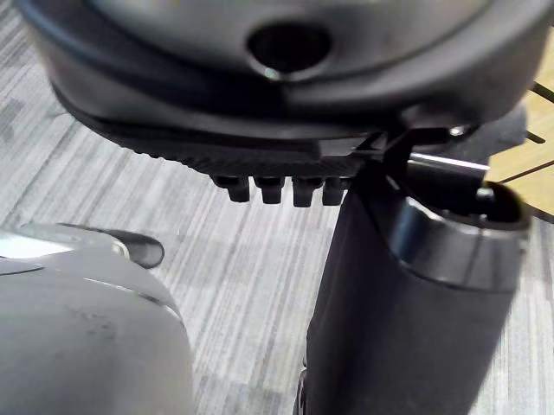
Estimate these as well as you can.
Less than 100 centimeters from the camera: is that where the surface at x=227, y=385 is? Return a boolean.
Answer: True
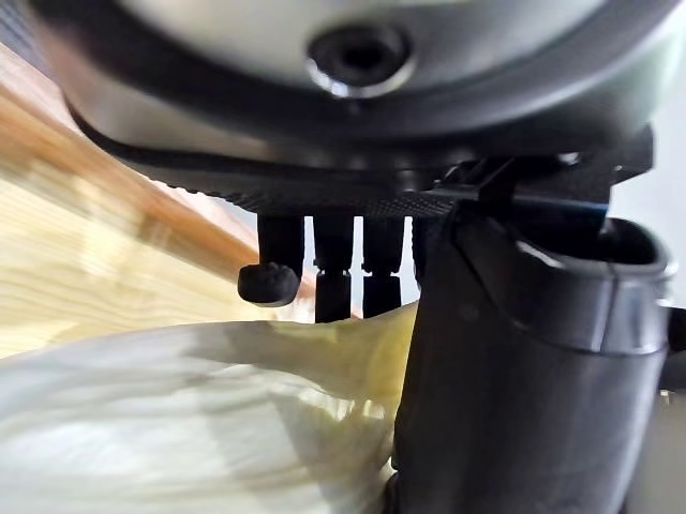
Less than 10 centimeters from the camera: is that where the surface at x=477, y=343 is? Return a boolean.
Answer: True
